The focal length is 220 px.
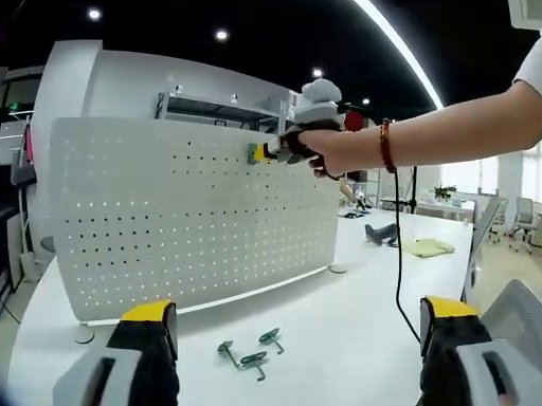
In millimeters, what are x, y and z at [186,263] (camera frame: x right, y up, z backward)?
(-165, -117, -402)

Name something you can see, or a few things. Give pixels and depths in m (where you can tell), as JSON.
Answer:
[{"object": "yellowish cloth", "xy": [430, 247], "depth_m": 0.769}, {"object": "white table", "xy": [353, 342], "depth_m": 0.323}, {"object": "black cable", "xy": [400, 257]}, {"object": "white perforated mounting plate", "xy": [183, 215], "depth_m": 0.389}]

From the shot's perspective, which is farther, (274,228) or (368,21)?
(368,21)

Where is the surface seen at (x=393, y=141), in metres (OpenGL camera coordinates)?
(0.140, 0.072, -0.223)

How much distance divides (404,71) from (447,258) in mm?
3682

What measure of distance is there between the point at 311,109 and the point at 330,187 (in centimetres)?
35.2

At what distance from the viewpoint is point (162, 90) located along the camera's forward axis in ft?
7.693

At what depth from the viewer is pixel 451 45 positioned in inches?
67.33

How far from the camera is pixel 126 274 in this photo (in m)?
0.329

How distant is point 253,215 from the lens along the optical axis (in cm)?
48.2

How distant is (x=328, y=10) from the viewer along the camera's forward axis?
1.801 metres

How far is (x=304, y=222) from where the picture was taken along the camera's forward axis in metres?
0.580

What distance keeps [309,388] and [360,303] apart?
0.272 meters

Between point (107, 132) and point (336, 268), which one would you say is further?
point (336, 268)

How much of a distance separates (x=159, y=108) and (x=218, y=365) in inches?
108.07

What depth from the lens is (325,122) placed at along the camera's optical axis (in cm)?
31.0

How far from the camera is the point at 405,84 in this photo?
327.7 centimetres

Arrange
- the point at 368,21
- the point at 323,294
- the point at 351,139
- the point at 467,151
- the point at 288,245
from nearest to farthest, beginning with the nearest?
the point at 467,151 → the point at 351,139 → the point at 323,294 → the point at 288,245 → the point at 368,21
